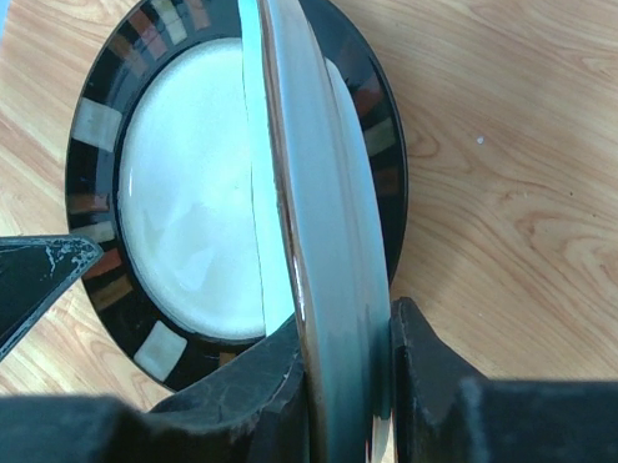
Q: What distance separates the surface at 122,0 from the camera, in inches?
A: 13.8 in
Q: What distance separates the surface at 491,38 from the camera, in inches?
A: 8.8 in
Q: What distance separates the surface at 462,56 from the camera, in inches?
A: 9.1 in
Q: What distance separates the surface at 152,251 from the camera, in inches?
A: 13.0 in
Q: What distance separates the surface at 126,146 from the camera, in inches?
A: 13.1 in
